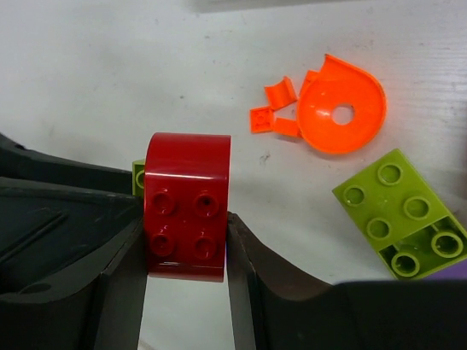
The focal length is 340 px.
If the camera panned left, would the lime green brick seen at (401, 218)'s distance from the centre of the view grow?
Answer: yes
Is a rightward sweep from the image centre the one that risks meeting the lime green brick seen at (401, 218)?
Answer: yes
